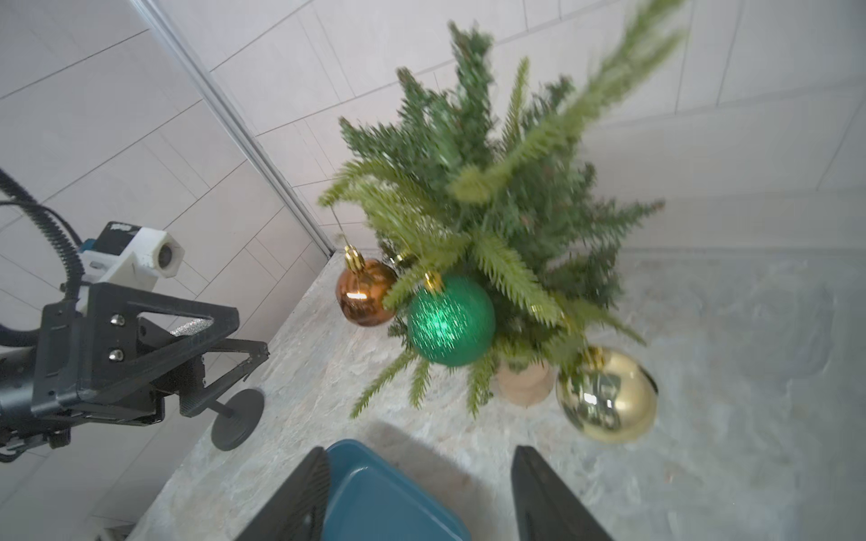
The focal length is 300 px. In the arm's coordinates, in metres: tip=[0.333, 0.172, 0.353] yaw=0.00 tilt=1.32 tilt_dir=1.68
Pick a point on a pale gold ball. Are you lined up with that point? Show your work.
Pale gold ball: pixel (607, 396)
Spot straight below the gripper: below the image
Offset right in the image ~ 0.079 m
Offset up in the image ~ 0.061 m
Image right, in the arm's axes = (cos(yaw), sin(yaw)) = (cos(0.00), sin(0.00)) = (1.000, 0.000)
Image up, in the arm's axes = (-sin(yaw), cos(yaw)) = (0.000, 1.000)
Move = offset right * image right + offset up * image up = 0.079 * (1.000, 0.000) + 0.061 * (0.000, 1.000) = (0.079, 0.061) m
Goal = tip + move = (0.333, 0.172) + (0.079, 0.061) = (0.412, 0.233) m
Distance to move = sqrt(0.079**2 + 0.061**2) = 0.100 m
Lined up (within 0.02 m)? 0.100 >= 0.02, so no
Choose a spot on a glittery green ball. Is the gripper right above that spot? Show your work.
Glittery green ball: pixel (450, 320)
Spot straight below the gripper: below the image
Offset right in the image ~ 0.002 m
Offset up in the image ~ 0.085 m
Image right, in the arm's axes = (cos(yaw), sin(yaw)) = (cos(0.00), sin(0.00)) = (1.000, 0.000)
Image up, in the arm's axes = (-sin(yaw), cos(yaw)) = (0.000, 1.000)
Move = offset right * image right + offset up * image up = 0.002 * (1.000, 0.000) + 0.085 * (0.000, 1.000) = (0.002, 0.085) m
Goal = tip + move = (0.333, 0.172) + (0.002, 0.085) = (0.335, 0.257) m
Distance to move = sqrt(0.002**2 + 0.085**2) = 0.085 m
Lined up (within 0.02 m)? 0.085 >= 0.02, so no
